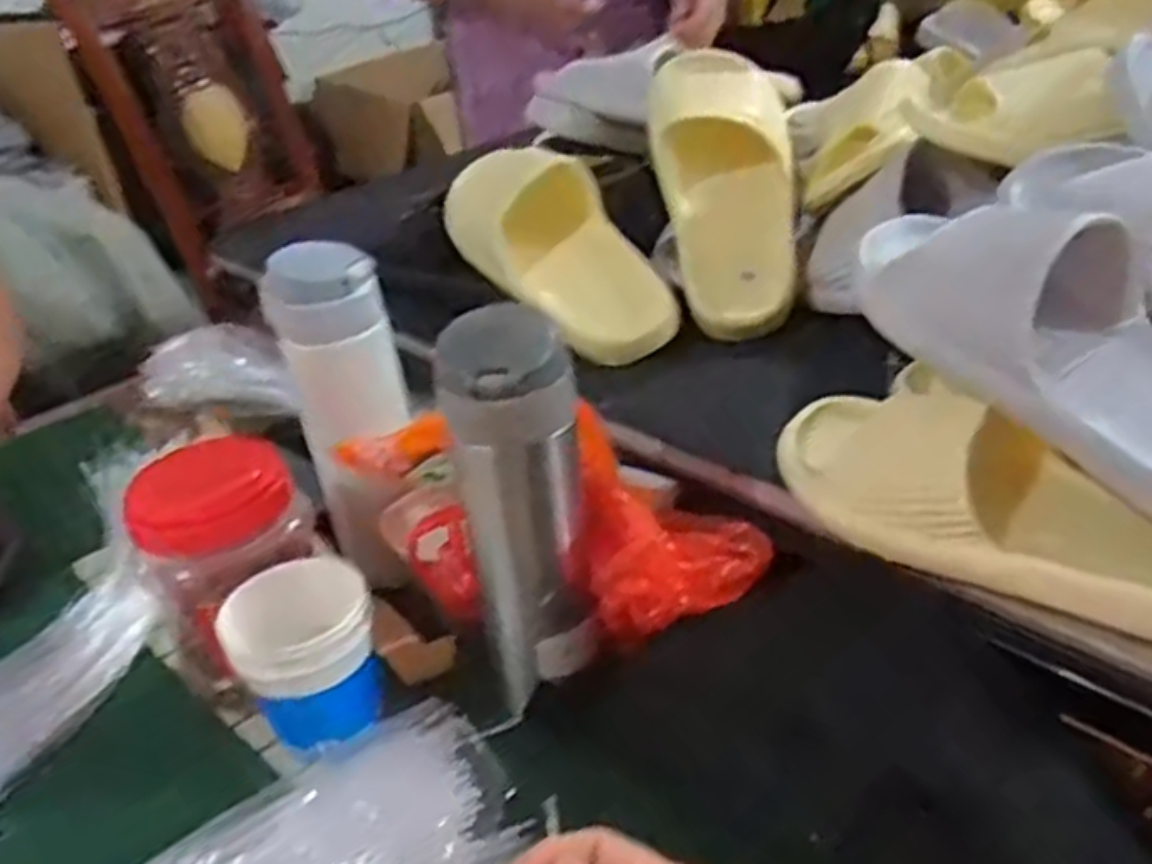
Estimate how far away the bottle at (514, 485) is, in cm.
53.6
